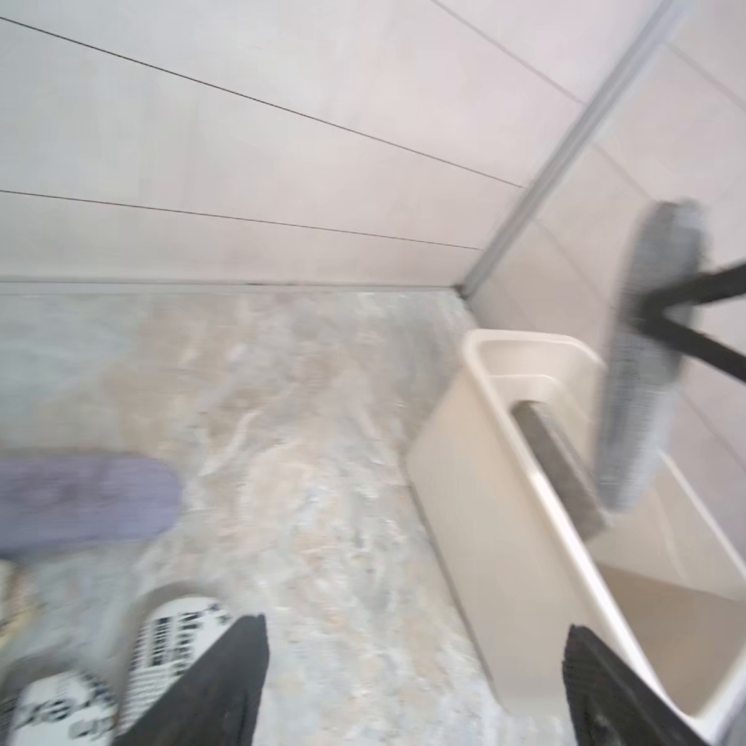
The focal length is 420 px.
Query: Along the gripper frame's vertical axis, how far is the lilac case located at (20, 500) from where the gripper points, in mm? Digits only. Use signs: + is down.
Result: 88
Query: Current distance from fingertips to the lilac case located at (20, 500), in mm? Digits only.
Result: 304
